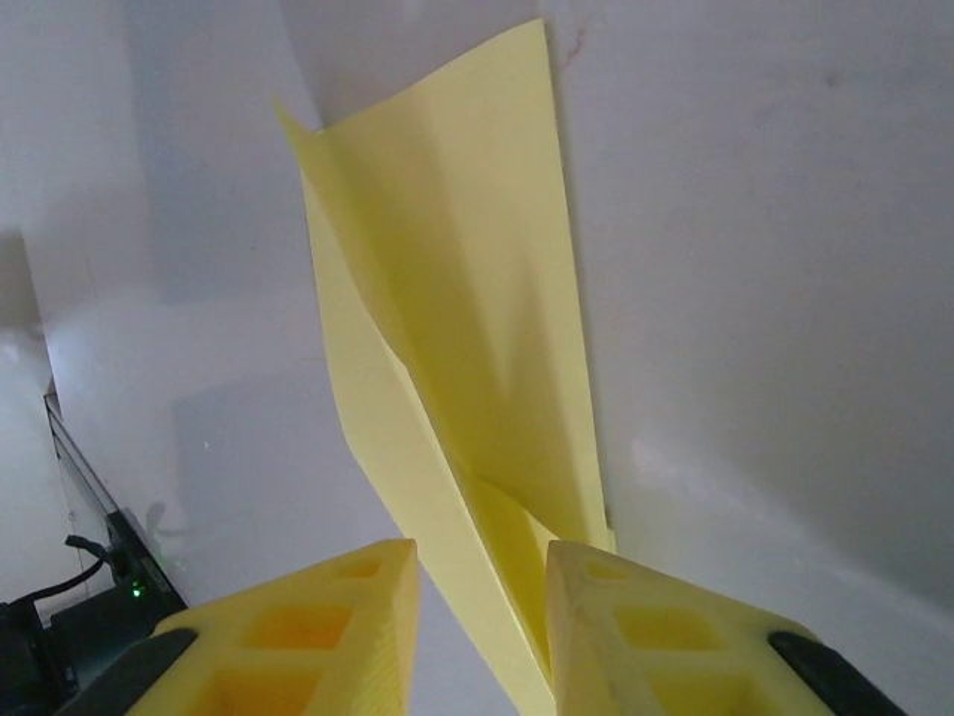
[request] Next target the paper plane near column 462, row 299: what gripper-frame move gets the fingertips there? (in inches)
[reply] 0.2 in left, 0.9 in up and 2.5 in forward to get there.
